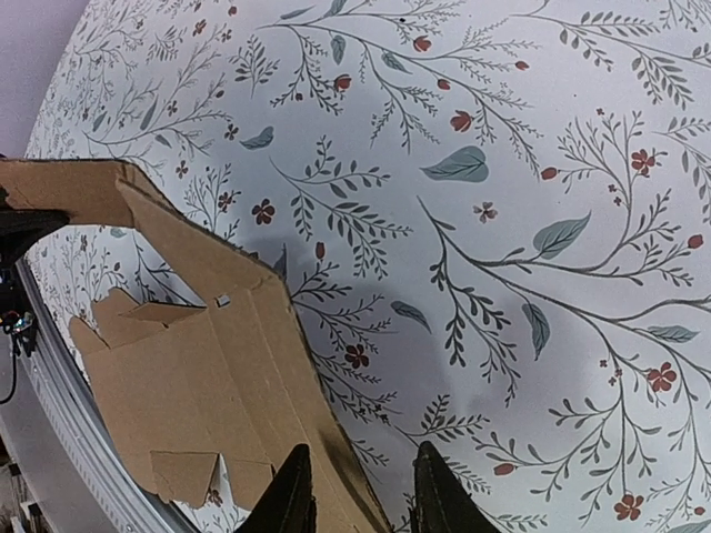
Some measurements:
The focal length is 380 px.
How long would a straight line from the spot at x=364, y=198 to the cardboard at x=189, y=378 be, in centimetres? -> around 18 centimetres
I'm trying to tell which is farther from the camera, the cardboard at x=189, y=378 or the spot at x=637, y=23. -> the cardboard at x=189, y=378
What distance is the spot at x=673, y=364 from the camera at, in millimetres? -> around 136 millimetres
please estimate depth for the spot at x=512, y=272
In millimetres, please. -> around 172 millimetres
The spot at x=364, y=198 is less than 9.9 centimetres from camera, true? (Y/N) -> N
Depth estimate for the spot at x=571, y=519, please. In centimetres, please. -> around 15 centimetres
